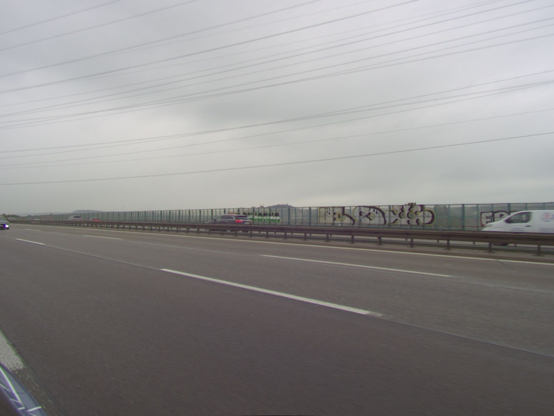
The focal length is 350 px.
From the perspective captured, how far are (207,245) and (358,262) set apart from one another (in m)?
9.26

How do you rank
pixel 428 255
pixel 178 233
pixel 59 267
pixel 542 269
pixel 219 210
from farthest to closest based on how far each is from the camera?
pixel 219 210, pixel 178 233, pixel 428 255, pixel 59 267, pixel 542 269

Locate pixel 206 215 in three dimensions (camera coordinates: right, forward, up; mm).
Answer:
(-11488, 56772, -1273)

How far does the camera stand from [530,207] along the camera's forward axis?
88.5 ft

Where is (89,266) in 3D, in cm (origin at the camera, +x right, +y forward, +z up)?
(-576, 1067, -174)

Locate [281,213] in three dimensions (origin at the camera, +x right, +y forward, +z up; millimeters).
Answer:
(632, 45321, -682)

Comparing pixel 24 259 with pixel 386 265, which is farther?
pixel 24 259

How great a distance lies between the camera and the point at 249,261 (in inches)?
439

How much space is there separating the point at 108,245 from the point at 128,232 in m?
14.3

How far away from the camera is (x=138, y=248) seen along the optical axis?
1592 centimetres

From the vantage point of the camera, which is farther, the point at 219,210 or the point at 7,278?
the point at 219,210

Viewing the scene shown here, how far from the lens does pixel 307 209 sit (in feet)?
139

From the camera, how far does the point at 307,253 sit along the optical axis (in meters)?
13.0

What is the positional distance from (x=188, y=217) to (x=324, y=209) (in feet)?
95.4

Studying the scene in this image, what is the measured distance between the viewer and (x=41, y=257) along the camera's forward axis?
43.2 feet

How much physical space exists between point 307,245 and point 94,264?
340 inches

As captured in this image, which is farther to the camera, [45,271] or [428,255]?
[428,255]

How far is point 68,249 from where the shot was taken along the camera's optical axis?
629 inches

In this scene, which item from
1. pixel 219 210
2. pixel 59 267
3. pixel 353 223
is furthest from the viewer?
pixel 219 210

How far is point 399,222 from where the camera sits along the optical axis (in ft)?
112

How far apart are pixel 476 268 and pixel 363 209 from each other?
28.3 meters

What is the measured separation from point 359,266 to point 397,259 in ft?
7.35

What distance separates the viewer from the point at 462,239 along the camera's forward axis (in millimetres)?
11831
